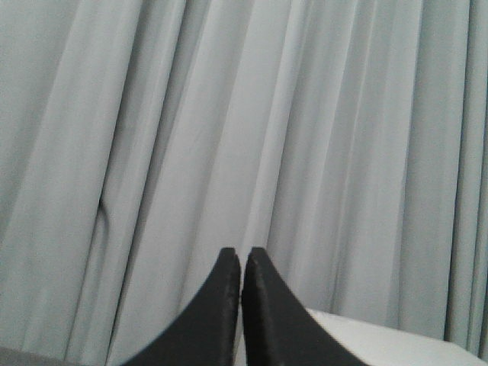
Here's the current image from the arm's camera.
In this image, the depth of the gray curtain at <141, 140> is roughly 72.3 centimetres.
